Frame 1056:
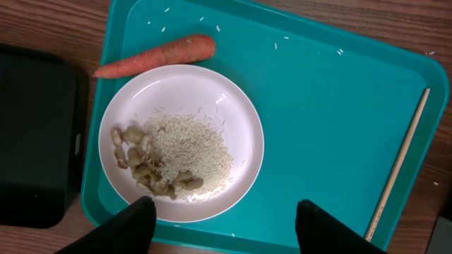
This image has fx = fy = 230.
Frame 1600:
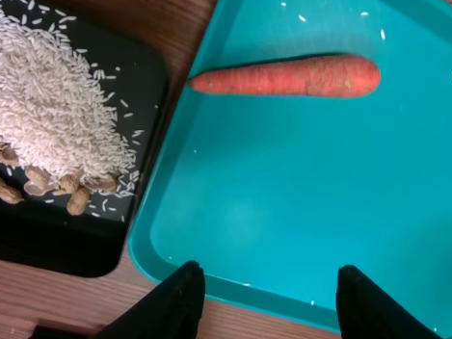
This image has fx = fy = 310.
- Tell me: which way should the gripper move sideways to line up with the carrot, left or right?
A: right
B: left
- A
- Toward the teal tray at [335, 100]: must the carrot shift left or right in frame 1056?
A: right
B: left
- A
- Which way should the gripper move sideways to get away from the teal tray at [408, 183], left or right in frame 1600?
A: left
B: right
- A
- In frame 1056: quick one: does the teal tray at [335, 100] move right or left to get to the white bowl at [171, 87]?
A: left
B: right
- A
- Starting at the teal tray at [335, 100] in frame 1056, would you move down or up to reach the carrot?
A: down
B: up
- B
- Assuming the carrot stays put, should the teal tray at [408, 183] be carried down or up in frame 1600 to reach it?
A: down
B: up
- B
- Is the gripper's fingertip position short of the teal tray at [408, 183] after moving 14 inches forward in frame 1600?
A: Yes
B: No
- B
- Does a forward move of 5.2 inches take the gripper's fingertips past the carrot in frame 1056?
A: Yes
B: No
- B
